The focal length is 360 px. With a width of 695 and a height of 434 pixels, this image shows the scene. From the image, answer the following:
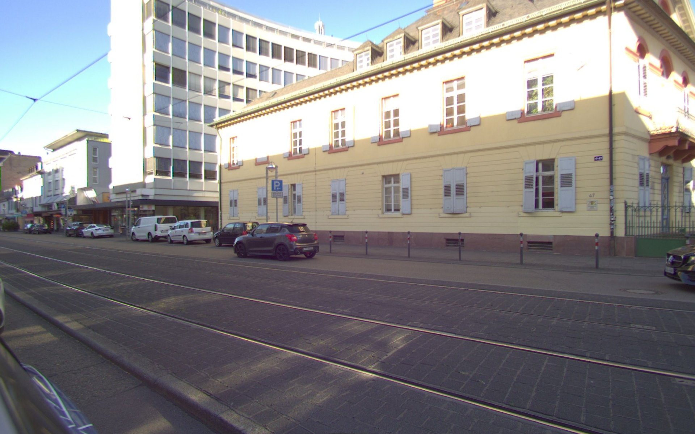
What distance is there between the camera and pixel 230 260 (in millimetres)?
14275

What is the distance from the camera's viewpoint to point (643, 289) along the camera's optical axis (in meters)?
7.25

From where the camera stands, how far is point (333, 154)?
21.3 m

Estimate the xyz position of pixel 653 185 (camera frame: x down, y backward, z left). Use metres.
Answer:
(-1.15, -14.13, -12.18)

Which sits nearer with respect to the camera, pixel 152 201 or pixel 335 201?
pixel 335 201

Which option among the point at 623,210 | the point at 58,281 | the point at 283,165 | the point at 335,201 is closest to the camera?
the point at 58,281

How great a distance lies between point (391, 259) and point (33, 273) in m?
11.3

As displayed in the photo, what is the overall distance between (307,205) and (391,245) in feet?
21.3

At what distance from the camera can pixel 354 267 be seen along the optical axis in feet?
38.6

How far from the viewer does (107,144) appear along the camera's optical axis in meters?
51.8

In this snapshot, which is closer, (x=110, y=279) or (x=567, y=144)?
(x=110, y=279)

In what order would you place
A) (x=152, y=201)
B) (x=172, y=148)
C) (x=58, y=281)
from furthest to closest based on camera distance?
(x=172, y=148), (x=152, y=201), (x=58, y=281)

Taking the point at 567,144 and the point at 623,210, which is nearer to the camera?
the point at 623,210

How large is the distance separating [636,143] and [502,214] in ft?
16.8

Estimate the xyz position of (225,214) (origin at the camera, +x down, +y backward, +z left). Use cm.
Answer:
(-11, -2836, 914)

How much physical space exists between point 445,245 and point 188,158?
32.7 meters

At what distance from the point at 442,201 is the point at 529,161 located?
3983mm

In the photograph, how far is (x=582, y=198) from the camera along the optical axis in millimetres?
13442

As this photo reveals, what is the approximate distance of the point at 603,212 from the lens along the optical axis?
13065mm

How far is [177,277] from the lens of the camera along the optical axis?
29.7 ft

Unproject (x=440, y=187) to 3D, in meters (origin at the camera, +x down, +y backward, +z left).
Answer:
(-1.27, -17.00, -4.63)

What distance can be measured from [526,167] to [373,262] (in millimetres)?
7339

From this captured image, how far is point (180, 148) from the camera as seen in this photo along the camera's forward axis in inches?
1553
